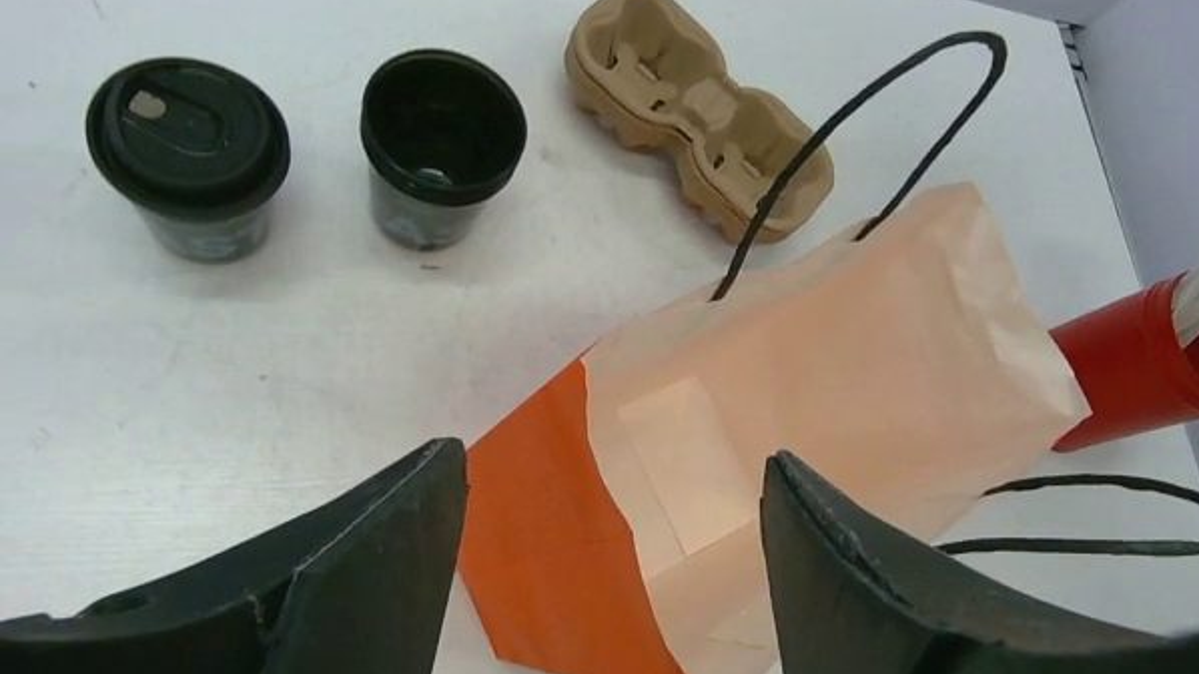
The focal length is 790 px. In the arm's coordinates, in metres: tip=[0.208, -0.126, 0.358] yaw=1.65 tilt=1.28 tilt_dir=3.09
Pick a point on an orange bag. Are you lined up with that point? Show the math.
Orange bag: pixel (889, 356)
Going straight down, the gripper lands at: (394, 595)
Offset right in the picture ≈ 0.201 m
Offset up in the picture ≈ 0.108 m
Picture right, in the arm's axes = (cos(yaw), sin(yaw)) = (cos(1.65), sin(1.65)) = (-0.079, 0.997)
Picture up, in the arm's axes = (-sin(yaw), cos(yaw)) = (-0.997, -0.079)
Move = offset right · picture right + offset up · picture up = 0.201 · (-0.079, 0.997) + 0.108 · (-0.997, -0.079) = (-0.124, 0.192) m
Goal = tip + move = (0.208, -0.126) + (-0.124, 0.192) = (0.084, 0.066) m
Distance to move = √((-0.124)² + 0.192²) = 0.229 m
Lined up (within 0.02 m)? 0.229 ≥ 0.02, so no
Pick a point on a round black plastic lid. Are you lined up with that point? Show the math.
Round black plastic lid: pixel (189, 139)
Going straight down, the gripper lands at: (394, 595)
Offset right in the picture ≈ -0.133 m
Offset up in the picture ≈ 0.200 m
Picture right, in the arm's axes = (cos(yaw), sin(yaw)) = (cos(1.65), sin(1.65)) = (-0.079, 0.997)
Picture up, in the arm's axes = (-sin(yaw), cos(yaw)) = (-0.997, -0.079)
Move = offset right · picture right + offset up · picture up = -0.133 · (-0.079, 0.997) + 0.200 · (-0.997, -0.079) = (-0.189, -0.148) m
Goal = tip + move = (0.208, -0.126) + (-0.189, -0.148) = (0.019, -0.274) m
Distance to move = √((-0.189)² + (-0.148)²) = 0.240 m
Lined up (within 0.02 m)? 0.240 ≥ 0.02, so no
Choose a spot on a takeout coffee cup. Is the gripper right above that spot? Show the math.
Takeout coffee cup: pixel (444, 121)
Going straight down, the gripper lands at: (394, 595)
Offset right in the picture ≈ -0.011 m (measured parallel to the ground, though from here the point appears right of the landing spot)
Offset up in the picture ≈ 0.272 m
Picture right, in the arm's axes = (cos(yaw), sin(yaw)) = (cos(1.65), sin(1.65)) = (-0.079, 0.997)
Picture up, in the arm's axes = (-sin(yaw), cos(yaw)) = (-0.997, -0.079)
Move = offset right · picture right + offset up · picture up = -0.011 · (-0.079, 0.997) + 0.272 · (-0.997, -0.079) = (-0.270, -0.032) m
Goal = tip + move = (0.208, -0.126) + (-0.270, -0.032) = (-0.062, -0.158) m
Distance to move = √((-0.270)² + (-0.032)²) = 0.272 m
Lined up (within 0.02 m)? 0.272 ≥ 0.02, so no
